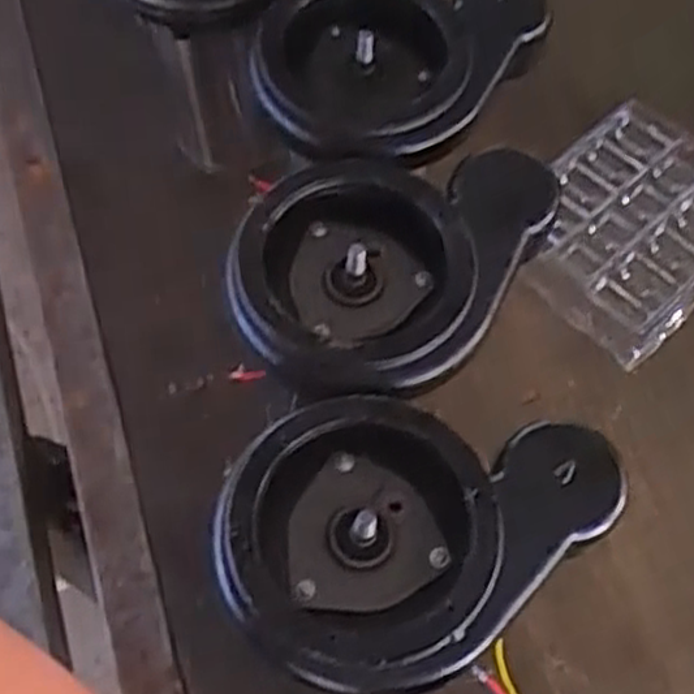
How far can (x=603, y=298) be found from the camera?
63.5 centimetres

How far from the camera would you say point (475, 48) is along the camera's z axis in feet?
1.656

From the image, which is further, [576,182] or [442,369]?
[576,182]

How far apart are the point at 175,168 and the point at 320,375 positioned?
0.338 m

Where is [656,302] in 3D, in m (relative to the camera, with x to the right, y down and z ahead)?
(0.204, -0.029, 0.614)

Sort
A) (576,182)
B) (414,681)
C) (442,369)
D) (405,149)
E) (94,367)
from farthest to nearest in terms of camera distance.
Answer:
(576,182), (94,367), (405,149), (442,369), (414,681)

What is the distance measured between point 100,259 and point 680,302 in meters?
0.415

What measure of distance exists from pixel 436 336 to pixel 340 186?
0.095 meters

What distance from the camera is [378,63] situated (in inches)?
20.24

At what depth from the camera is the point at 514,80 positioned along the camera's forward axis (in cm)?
53.6

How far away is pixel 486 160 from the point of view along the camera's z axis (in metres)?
0.475

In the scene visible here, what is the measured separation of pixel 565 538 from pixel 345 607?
0.095 m

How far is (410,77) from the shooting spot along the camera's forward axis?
0.530 meters

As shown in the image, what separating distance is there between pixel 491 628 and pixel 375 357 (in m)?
0.125

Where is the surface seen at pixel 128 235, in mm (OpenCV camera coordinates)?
(-163, -83, 705)

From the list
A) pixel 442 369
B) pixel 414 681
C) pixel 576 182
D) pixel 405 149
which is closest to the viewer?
pixel 414 681

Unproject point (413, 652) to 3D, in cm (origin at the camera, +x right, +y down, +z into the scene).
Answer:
(2.5, 11.7, 35.3)

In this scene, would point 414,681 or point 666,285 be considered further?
point 666,285

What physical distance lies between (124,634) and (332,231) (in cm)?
25.8

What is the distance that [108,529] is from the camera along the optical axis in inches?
21.24

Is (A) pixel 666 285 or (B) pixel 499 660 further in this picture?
(A) pixel 666 285

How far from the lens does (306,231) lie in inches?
18.42

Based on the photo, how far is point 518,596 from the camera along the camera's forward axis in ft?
1.211
